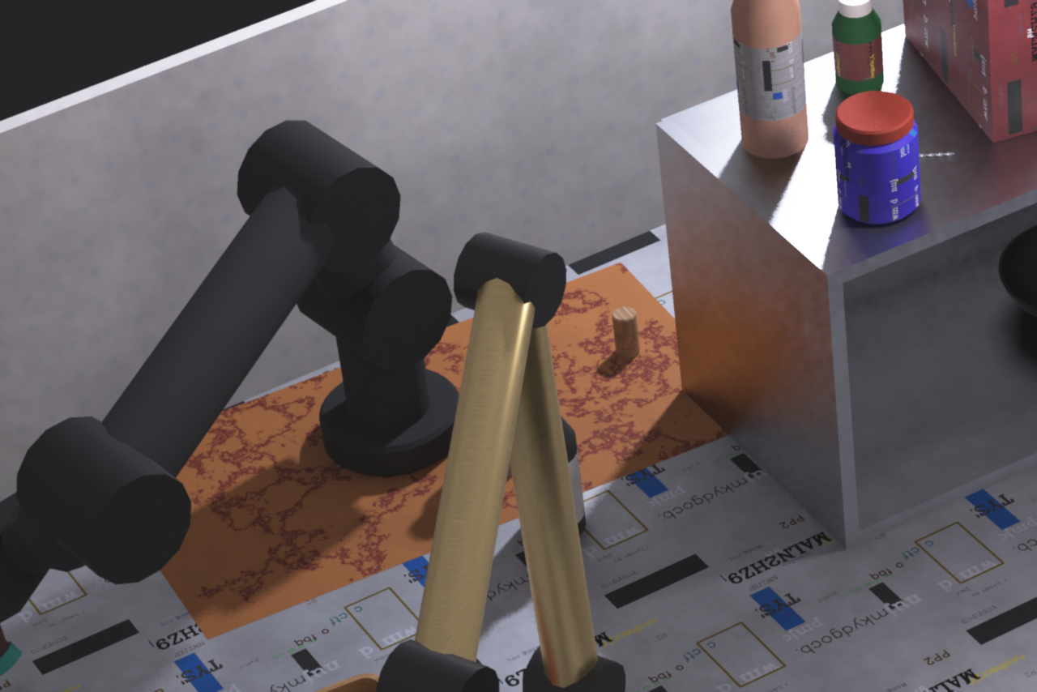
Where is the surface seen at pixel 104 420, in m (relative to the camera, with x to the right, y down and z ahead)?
(-0.345, 0.062, 3.258)

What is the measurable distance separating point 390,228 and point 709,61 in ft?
2.901

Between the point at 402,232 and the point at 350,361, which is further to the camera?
the point at 402,232

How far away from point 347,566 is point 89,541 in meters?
0.414

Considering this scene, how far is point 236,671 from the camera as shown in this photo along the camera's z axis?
3.431 meters

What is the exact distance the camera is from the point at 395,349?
355.3 cm

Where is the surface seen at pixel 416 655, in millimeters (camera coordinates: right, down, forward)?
(-70, 215, 2705)

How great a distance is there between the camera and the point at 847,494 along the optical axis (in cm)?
344.3

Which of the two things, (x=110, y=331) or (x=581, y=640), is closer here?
(x=581, y=640)

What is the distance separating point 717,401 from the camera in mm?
3622

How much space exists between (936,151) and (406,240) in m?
0.902

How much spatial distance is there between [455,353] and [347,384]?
0.183 m

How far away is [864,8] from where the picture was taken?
11.391ft

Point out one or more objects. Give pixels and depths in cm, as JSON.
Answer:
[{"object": "cylinder", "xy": [625, 332], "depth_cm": 371.9}]

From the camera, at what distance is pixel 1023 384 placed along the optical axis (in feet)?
11.874

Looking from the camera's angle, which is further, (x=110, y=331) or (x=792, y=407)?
(x=110, y=331)

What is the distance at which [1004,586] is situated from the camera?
134.49 inches

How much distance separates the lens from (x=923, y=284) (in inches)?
148.08
